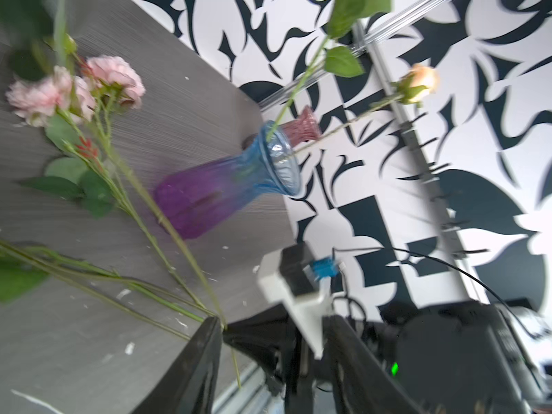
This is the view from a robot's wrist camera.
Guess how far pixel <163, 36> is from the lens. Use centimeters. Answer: It's roughly 51.1 centimeters from the lens.
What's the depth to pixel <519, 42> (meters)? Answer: 0.630 meters or so.
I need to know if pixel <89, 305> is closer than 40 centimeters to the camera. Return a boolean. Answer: True
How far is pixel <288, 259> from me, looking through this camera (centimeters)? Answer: Pixel <288, 259> sits about 19.8 centimeters away.
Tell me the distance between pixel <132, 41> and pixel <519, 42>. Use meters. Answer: Roughly 0.974 meters in a straight line.
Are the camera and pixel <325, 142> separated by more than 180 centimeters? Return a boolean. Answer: False
